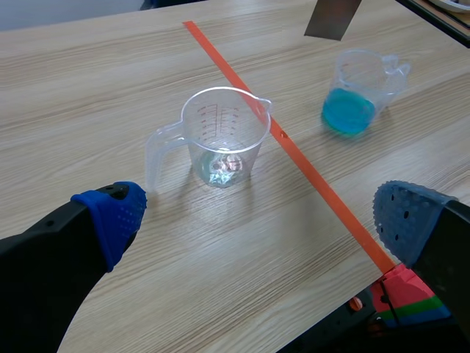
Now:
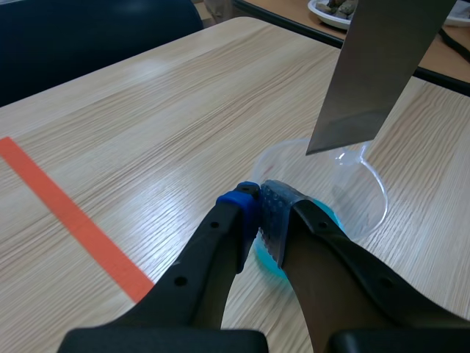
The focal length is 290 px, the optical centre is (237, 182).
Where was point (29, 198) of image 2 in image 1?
[204, 55]
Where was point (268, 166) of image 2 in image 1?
[344, 63]
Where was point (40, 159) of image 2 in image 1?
[209, 38]
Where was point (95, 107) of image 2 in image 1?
[242, 17]
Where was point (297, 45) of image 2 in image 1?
[395, 11]
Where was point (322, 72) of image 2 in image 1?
[406, 34]
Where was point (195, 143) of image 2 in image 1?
[301, 54]
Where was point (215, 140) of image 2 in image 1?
[314, 56]
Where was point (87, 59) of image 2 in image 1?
out of view
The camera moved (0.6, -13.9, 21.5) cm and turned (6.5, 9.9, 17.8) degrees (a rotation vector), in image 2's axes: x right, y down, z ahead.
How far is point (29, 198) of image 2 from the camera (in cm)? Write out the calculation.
In image 1: (204, 55)
Lens distortion: small
With the camera's turn undone = (204, 55) rotated by (-6.5, -9.9, -17.8) degrees = (122, 111)
Disparity in x = 122 - 29 = 93 px
Pixels from centre = 122 - 237 = -115 px
Depth = (focal length × move right - pixels from centre × move ahead) / disparity = (290 × 0.6 - (-115) × 21.5) / 93 = (174 - (-2472.5)) / 93 = 2646.5 / 93 = 28.5 cm
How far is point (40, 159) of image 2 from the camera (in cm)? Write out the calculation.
In image 1: (209, 38)
Lens distortion: small
With the camera's turn undone = (209, 38) rotated by (-6.5, -9.9, -17.8) degrees = (122, 94)
Disparity in x = 122 - 40 = 82 px
Pixels from centre = 122 - 237 = -115 px
Depth = (focal length × move right - pixels from centre × move ahead) / disparity = (290 × 0.6 - (-115) × 21.5) / 82 = (174 - (-2472.5)) / 82 = 2646.5 / 82 = 32.3 cm
